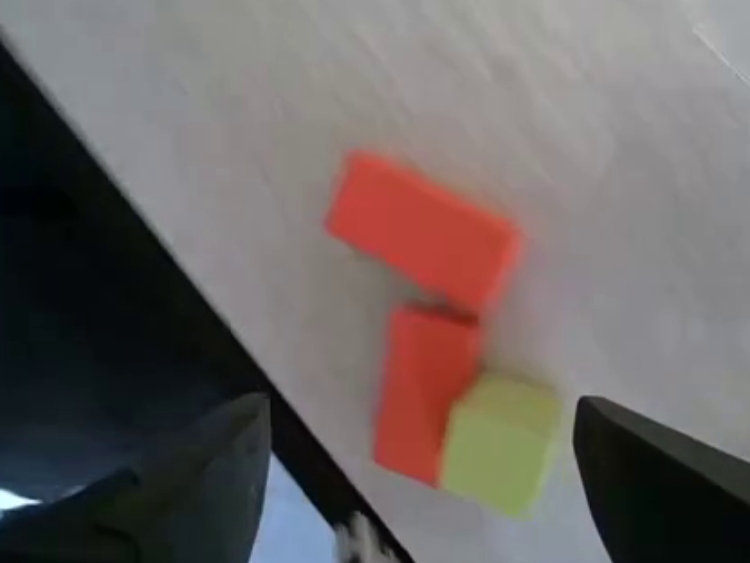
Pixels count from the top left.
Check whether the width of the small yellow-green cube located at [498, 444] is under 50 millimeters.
yes
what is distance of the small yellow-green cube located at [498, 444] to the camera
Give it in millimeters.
around 180 millimeters
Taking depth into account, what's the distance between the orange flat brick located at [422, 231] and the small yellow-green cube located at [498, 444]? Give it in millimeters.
around 71 millimeters
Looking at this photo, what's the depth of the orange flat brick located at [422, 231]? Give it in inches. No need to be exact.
around 7 inches
